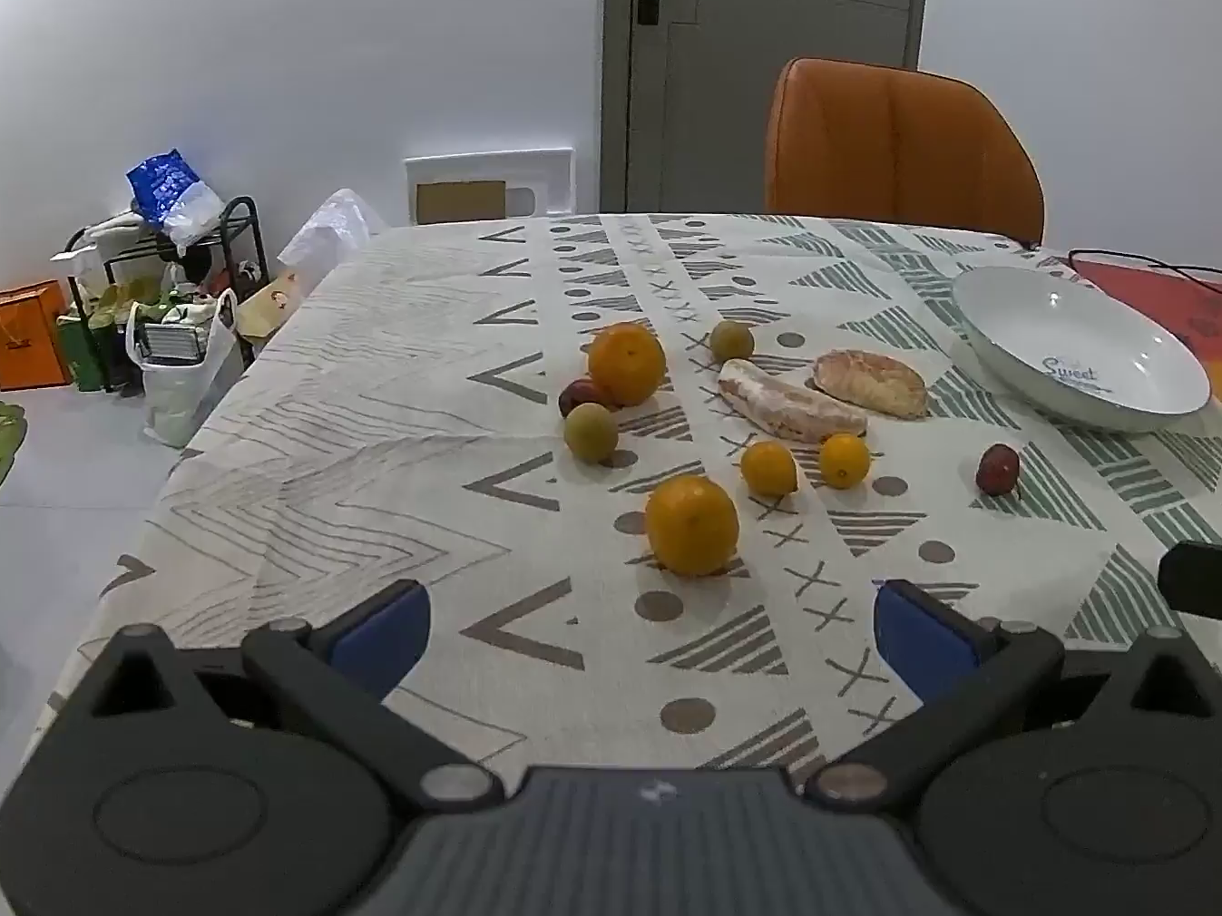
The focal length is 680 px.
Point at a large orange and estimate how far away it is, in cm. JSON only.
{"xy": [623, 362], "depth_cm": 34.7}
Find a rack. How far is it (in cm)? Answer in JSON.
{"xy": [235, 222], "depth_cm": 155.0}
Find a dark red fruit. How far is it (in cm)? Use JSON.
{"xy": [996, 476], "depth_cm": 30.1}
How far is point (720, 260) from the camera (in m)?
0.529
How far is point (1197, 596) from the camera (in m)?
0.144
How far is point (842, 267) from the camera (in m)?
0.533
